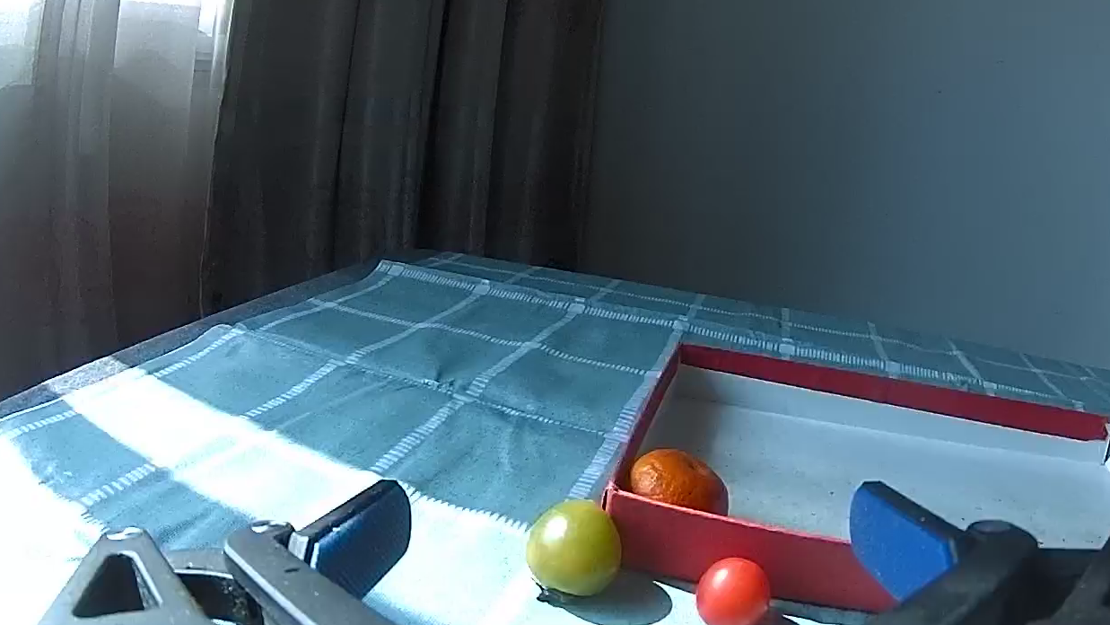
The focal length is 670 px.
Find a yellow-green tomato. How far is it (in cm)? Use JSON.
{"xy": [571, 553], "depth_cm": 22.2}
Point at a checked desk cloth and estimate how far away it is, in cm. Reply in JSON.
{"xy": [492, 387], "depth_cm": 39.6}
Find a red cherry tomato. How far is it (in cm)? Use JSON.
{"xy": [730, 594], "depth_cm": 21.5}
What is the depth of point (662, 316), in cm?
56.9
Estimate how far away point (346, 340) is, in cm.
43.4
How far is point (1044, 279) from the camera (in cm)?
103.0
